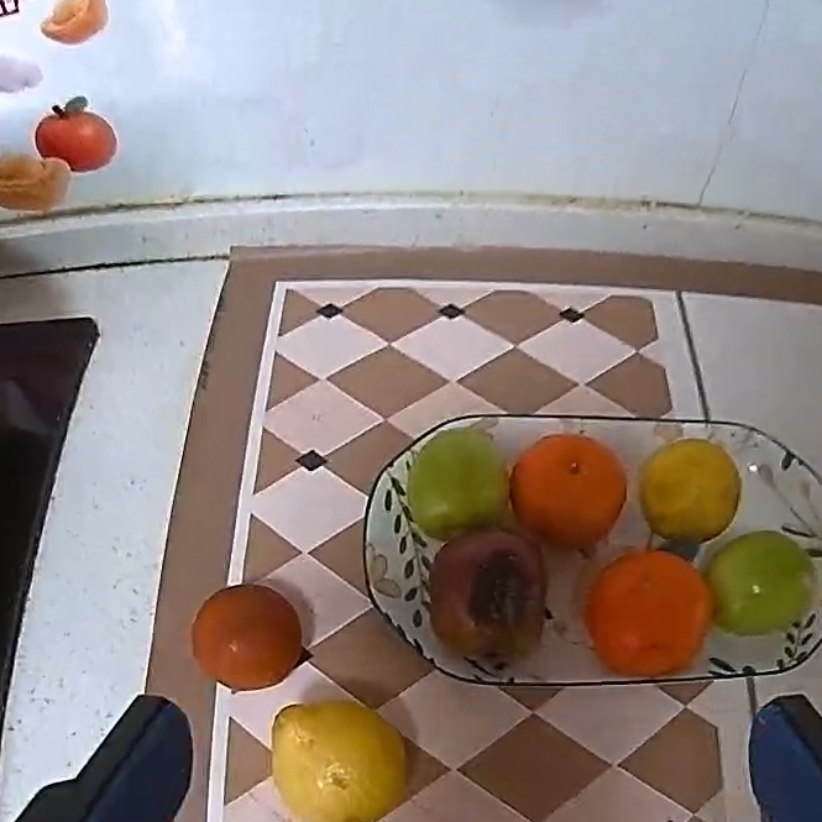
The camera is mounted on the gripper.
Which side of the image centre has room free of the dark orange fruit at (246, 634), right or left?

Right

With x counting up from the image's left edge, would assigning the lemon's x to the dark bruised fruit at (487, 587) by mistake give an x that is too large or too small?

Too small

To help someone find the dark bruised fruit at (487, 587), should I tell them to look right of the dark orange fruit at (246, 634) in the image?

Yes

